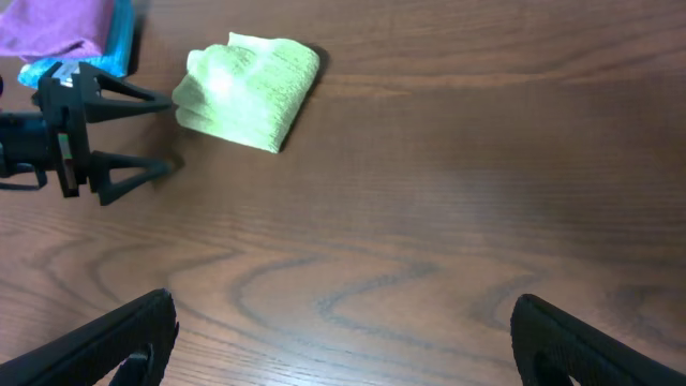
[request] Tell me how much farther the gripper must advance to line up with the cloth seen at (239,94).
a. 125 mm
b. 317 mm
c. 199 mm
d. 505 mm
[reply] b
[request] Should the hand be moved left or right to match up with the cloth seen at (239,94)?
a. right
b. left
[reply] b
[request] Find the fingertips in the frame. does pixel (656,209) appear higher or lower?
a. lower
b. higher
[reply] b
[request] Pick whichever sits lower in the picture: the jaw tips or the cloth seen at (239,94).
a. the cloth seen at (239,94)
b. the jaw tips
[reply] b
